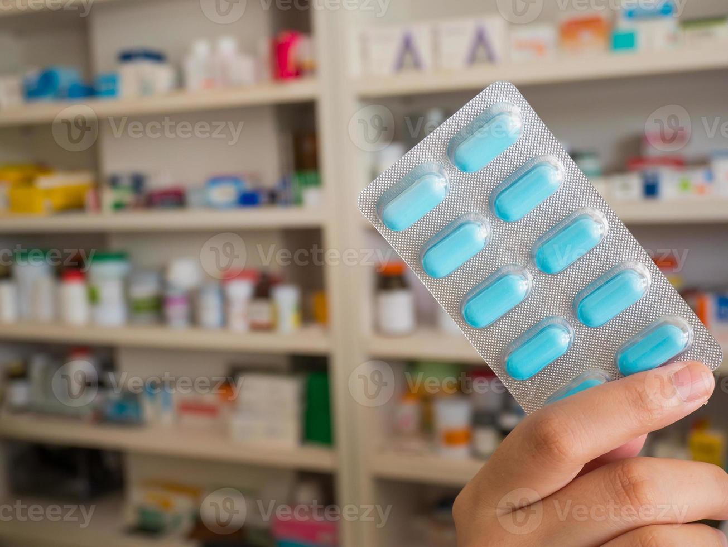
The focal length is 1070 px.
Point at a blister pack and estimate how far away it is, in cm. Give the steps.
Position in the image: (530, 254)
Edge pixels: (417, 146), (714, 368)
Size in the image = √((714 - 417)² + (368 - 146)²) = 371 px
Actual size ≈ 10.0 cm
Depth = focal length · actual size / size in the image = 1070 · 10.0 / 371 = 28.8 cm
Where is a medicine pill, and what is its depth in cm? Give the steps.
Position in the image: (486, 138)
Edge pixels: (453, 164), (520, 111)
Size in the image = √((520 - 453)² + (164 - 111)²) = 85 px
Actual size ≈ 2.3 cm
Depth = focal length · actual size / size in the image = 1070 · 2.3 / 85 = 29.0 cm
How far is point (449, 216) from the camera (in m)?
0.290
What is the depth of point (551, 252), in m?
0.288
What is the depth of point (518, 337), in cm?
29.1
